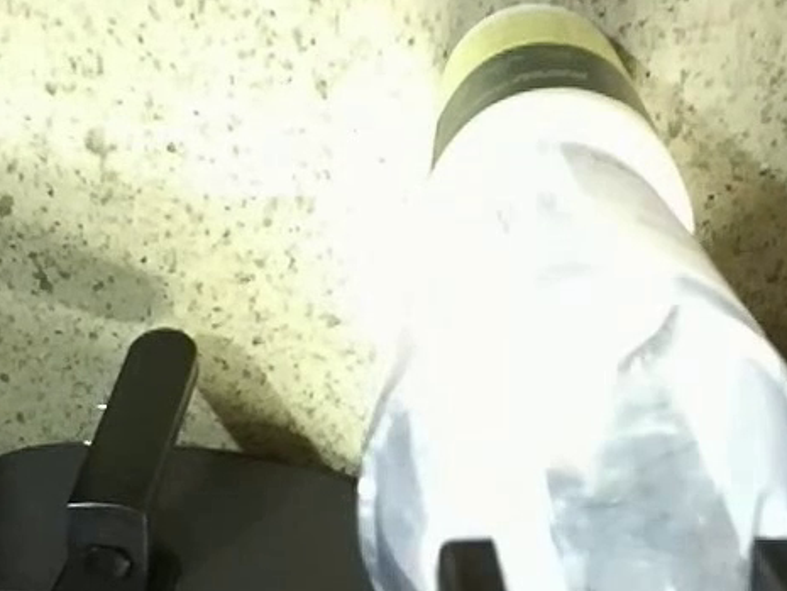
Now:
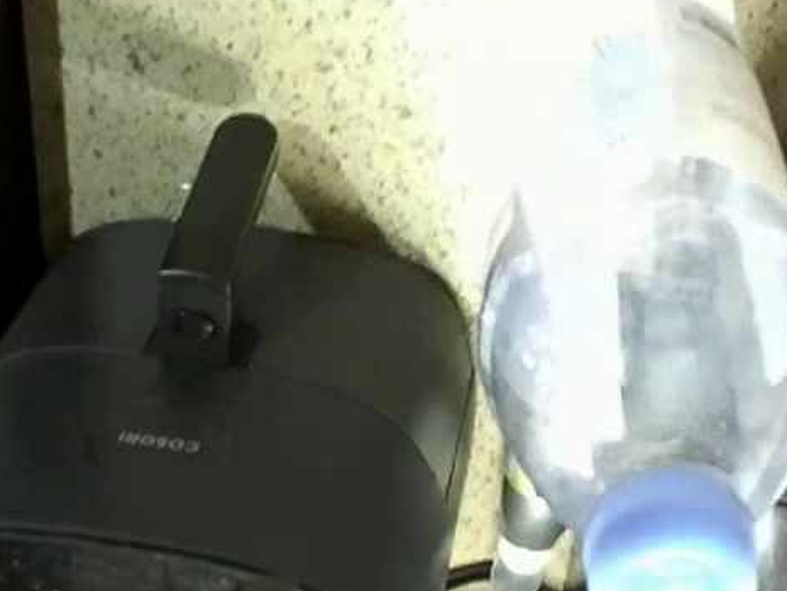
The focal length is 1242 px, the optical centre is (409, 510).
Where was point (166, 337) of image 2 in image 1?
[77, 575]
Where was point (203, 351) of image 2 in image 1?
[119, 590]
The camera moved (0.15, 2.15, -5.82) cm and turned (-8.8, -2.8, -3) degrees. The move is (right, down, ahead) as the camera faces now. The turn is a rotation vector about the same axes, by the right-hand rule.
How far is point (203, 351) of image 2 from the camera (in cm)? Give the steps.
In image 1: (119, 590)
Lens distortion: small
With the camera's turn undone = (119, 590) rotated by (8.8, 2.8, 3) degrees = (183, 385)
Shift in y = 385 - 351 = 34 px
Pixels from centre = 385 - 510 = -125 px
Depth = (focal length * move down - pixels from centre * move ahead) / shift = (1242 * 2.15 - (-125) * (-5.82)) / 34 = (2670.3 - 727.5) / 34 = 1942.8 / 34 = 57.1 cm
